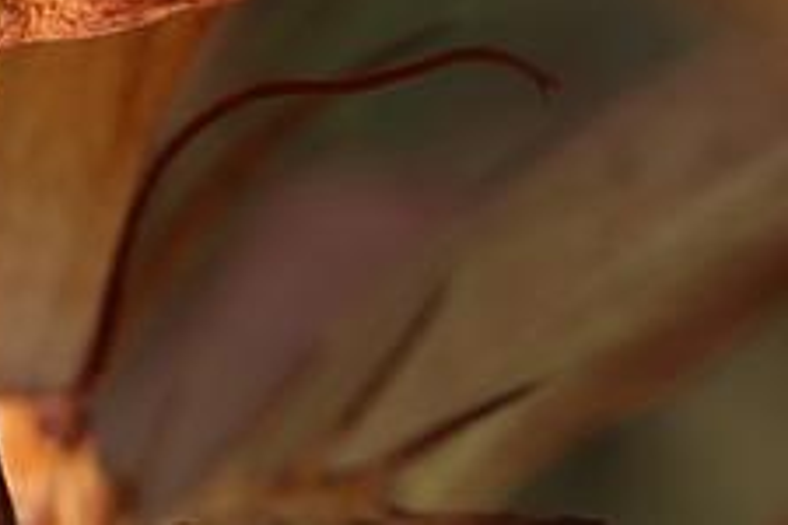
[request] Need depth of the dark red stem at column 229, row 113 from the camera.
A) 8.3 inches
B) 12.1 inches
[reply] B
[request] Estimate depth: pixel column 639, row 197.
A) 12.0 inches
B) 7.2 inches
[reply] A
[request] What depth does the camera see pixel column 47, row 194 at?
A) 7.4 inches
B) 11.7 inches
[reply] B
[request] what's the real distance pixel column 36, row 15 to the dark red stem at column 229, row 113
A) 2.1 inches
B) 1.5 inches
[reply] B
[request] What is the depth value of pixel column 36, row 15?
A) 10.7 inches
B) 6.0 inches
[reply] A
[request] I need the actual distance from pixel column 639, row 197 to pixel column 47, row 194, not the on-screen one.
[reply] 1.2 inches
